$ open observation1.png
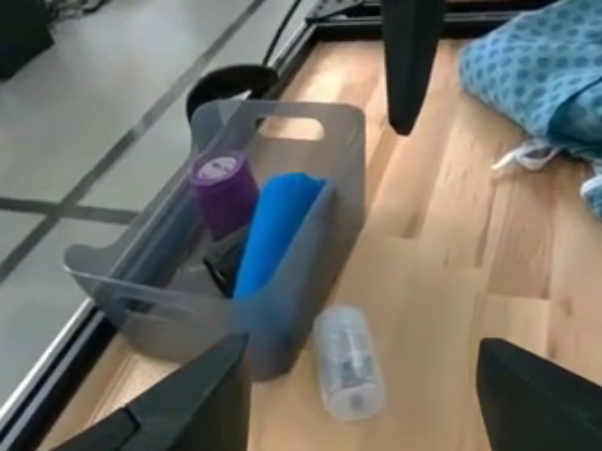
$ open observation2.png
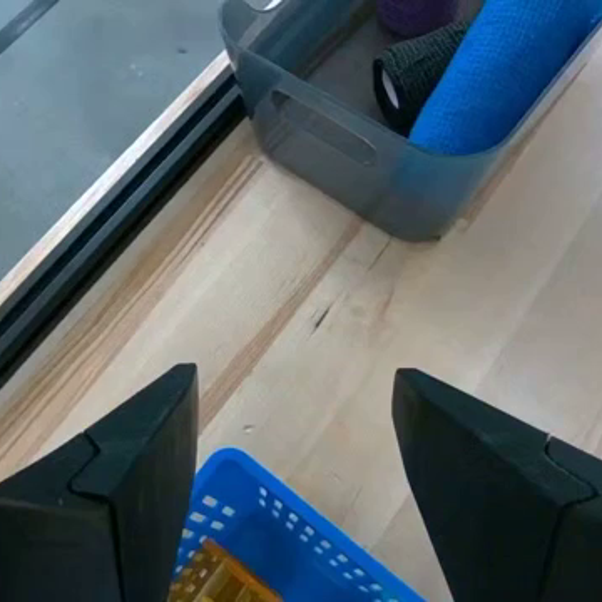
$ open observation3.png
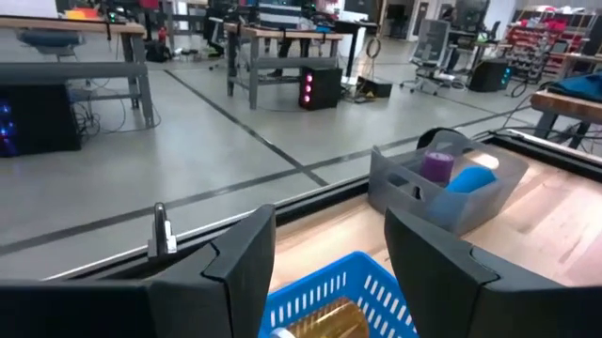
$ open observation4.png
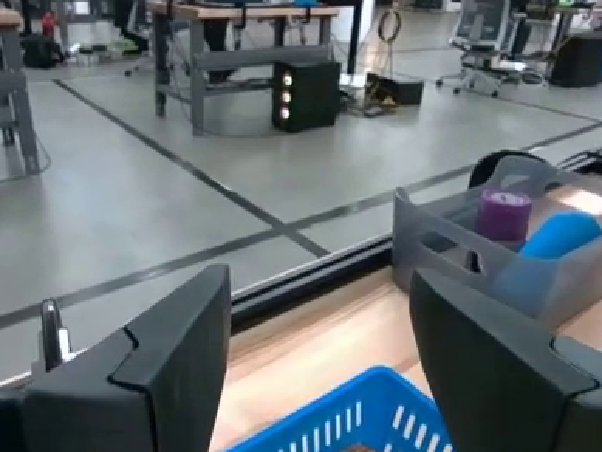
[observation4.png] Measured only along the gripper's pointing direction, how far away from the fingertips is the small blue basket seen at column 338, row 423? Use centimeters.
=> 9
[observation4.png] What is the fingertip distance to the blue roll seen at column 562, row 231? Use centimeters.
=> 34
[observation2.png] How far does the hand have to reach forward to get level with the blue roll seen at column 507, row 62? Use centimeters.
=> 16
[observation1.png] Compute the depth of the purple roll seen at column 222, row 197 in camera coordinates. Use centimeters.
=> 42
